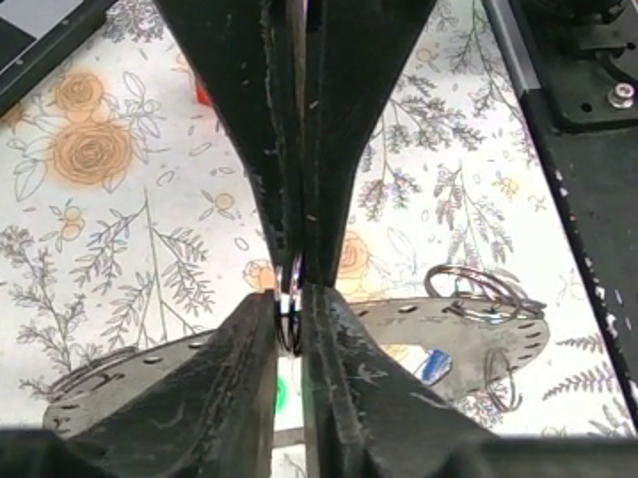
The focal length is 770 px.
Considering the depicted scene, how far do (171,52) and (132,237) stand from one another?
12.1cm

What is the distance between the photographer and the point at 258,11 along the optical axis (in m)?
0.10

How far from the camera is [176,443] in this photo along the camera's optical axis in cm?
7.4

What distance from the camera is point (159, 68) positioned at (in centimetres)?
42.6

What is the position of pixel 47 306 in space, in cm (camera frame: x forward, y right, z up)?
(35.6, -12.8, -3.2)

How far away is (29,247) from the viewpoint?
369mm

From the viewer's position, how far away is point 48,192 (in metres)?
0.38

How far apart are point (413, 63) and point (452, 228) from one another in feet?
0.36

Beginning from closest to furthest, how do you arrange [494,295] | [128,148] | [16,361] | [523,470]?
[523,470] < [16,361] < [494,295] < [128,148]

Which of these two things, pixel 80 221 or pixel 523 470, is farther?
pixel 80 221

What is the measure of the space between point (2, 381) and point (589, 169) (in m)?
0.31

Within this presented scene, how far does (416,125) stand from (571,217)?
0.09 metres

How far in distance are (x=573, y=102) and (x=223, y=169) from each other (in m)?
0.19

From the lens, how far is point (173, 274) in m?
0.37

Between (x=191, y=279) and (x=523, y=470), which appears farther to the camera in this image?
(x=191, y=279)

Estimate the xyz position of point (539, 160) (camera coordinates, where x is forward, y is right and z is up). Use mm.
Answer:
(409, 117, 42)

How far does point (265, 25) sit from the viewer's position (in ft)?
0.33

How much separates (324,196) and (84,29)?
0.34 metres

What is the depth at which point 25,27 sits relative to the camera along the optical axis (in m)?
0.41

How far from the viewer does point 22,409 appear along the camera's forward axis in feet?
1.09

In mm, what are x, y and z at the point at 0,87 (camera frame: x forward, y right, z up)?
(389, -166, 79)

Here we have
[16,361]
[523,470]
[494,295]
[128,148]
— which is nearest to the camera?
[523,470]

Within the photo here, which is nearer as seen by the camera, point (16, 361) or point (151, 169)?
point (16, 361)
